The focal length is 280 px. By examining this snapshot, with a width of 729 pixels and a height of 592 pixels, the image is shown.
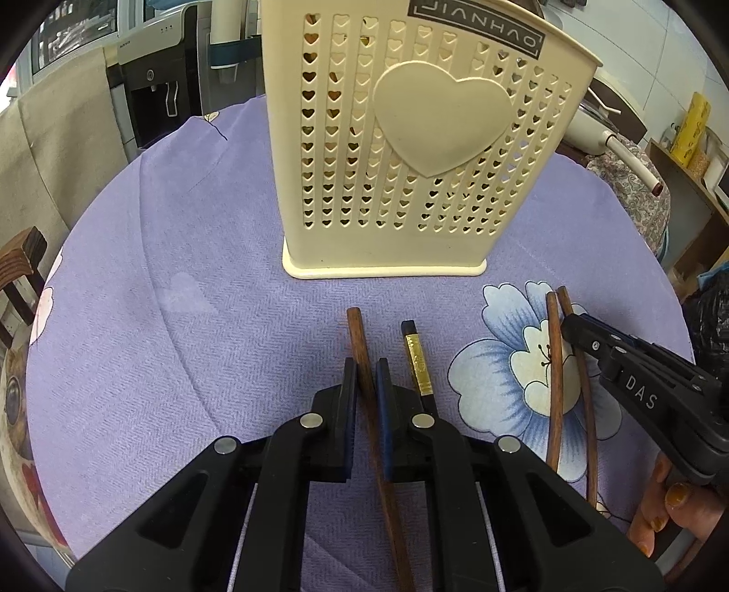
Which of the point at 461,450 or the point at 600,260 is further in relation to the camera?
the point at 600,260

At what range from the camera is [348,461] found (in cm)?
6.8

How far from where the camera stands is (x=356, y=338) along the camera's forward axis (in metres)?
0.14

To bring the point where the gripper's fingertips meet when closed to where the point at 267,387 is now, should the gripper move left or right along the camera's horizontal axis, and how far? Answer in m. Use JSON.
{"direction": "left", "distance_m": 0.045}

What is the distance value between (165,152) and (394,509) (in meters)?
0.39

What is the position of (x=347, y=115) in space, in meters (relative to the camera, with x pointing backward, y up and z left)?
(-0.085, 0.063, 0.006)

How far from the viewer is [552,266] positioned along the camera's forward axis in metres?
0.19

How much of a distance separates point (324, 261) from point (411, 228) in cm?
5.0

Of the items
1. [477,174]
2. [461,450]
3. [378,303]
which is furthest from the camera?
[378,303]

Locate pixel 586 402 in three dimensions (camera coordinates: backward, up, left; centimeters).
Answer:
(-12.5, -6.8, -13.9)

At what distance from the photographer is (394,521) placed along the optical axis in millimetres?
88

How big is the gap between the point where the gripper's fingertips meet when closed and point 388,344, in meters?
0.02

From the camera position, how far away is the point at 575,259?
7.99 inches

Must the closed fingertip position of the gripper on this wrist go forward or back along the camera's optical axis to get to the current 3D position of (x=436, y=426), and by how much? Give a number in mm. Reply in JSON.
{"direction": "back", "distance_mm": 54}

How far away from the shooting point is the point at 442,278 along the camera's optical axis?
0.560ft

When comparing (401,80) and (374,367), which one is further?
(374,367)

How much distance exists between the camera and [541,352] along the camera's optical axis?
14.6cm

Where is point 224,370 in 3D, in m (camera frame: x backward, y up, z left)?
(-0.120, -0.037, 0.068)

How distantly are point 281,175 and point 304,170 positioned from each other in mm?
11

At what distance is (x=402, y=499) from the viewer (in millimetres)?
96

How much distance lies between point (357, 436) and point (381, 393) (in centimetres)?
3.1

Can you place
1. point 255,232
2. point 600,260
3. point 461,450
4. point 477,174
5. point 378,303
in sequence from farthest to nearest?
point 600,260, point 255,232, point 378,303, point 477,174, point 461,450

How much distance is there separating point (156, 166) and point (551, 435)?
40.9 centimetres

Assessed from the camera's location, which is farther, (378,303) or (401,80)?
(378,303)

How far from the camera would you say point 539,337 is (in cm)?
15.3

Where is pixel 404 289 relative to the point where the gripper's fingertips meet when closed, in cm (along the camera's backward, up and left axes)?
(-3.1, 3.7, -2.3)

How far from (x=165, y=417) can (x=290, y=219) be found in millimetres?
116
